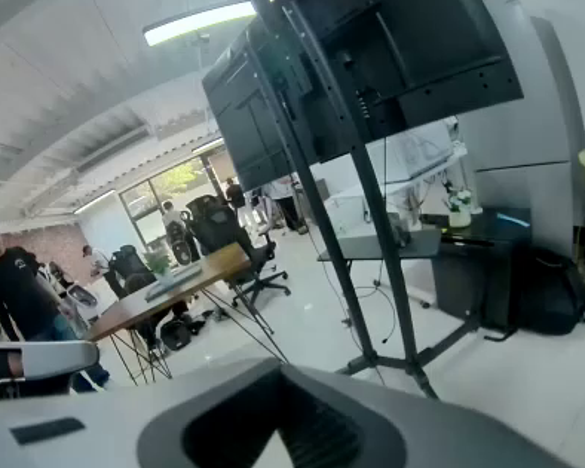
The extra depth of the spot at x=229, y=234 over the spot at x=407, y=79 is 1.27 meters.
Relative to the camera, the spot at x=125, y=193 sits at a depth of 3.94 meters.
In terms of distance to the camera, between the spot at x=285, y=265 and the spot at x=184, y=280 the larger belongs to the spot at x=285, y=265.
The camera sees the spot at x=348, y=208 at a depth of 3.08 meters.
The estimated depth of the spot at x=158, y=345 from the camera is 1.81 meters.
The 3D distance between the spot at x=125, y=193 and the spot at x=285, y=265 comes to 3.78 meters.
